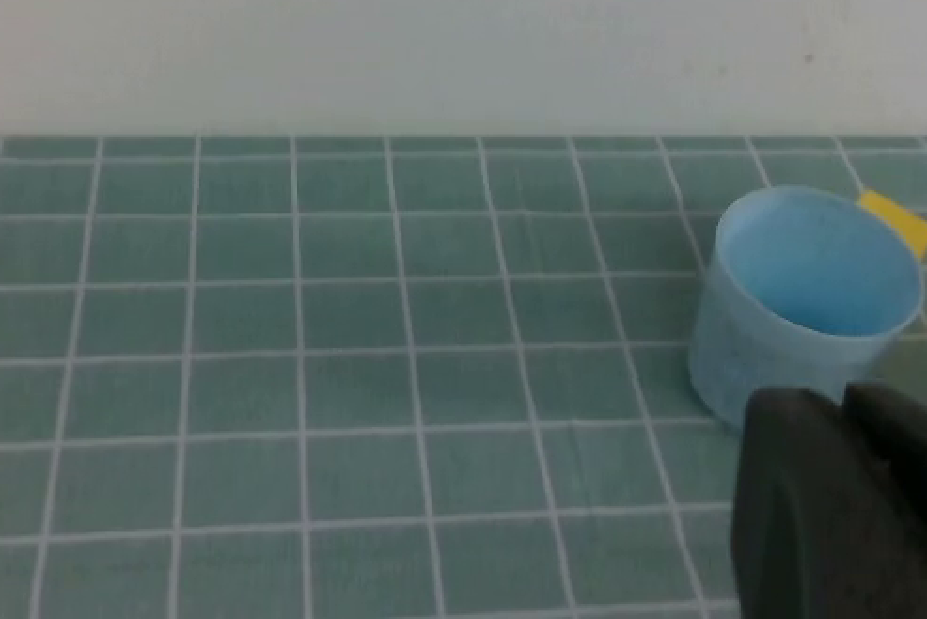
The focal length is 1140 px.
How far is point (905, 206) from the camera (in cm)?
60.1
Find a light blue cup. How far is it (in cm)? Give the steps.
Pixel: (800, 303)
Opposite edges: (704, 405), (866, 209)
Apparent size = √((866 − 704)² + (405 − 209)²) = 254 px
True size ≈ 10.6 cm
Distance from the camera = focal length × true size ÷ apparent size = 1140 × 10.6 ÷ 254 = 47.6 cm
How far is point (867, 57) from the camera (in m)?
0.604
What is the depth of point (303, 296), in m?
0.524
